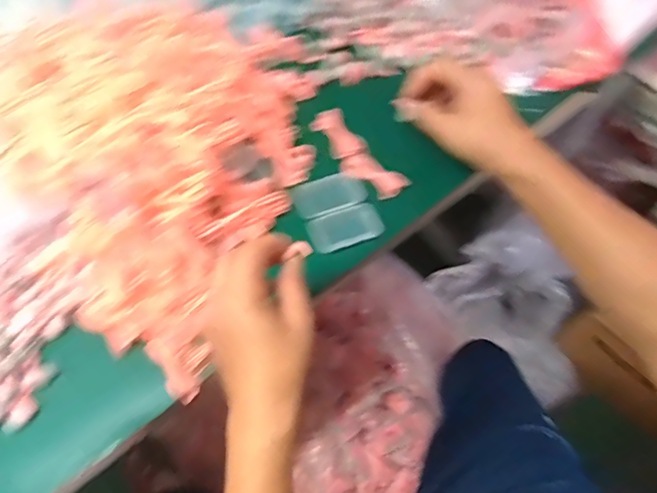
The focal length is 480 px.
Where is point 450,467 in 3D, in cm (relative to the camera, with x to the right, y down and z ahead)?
(14.5, 26.6, 55.9)

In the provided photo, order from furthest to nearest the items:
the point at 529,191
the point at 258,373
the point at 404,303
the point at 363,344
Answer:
the point at 363,344
the point at 404,303
the point at 529,191
the point at 258,373

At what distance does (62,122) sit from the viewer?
381mm

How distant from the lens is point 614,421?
999 mm

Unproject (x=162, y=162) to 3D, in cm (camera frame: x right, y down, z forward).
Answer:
(-13.9, -6.8, 39.5)

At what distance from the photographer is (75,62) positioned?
1.436 feet

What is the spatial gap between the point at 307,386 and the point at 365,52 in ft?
1.45

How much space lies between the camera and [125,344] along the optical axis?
37.1 centimetres

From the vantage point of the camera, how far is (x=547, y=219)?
43.4 centimetres

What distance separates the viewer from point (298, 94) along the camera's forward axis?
1.737 feet

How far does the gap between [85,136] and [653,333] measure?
479 mm

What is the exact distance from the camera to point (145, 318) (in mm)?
373

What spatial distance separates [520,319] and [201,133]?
35.90 inches

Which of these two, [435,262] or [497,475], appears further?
[435,262]

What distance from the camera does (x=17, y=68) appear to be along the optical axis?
429 millimetres

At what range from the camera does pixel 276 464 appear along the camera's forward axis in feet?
0.89

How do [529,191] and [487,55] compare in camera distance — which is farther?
[487,55]

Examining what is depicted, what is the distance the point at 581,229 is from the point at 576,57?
0.20m

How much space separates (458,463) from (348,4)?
21.91 inches

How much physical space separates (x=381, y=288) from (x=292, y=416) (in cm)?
39.2

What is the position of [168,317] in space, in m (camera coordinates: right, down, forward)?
(-0.131, 0.059, 0.377)

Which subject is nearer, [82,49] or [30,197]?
[30,197]

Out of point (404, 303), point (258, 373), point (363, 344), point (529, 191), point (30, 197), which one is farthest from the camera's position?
point (363, 344)
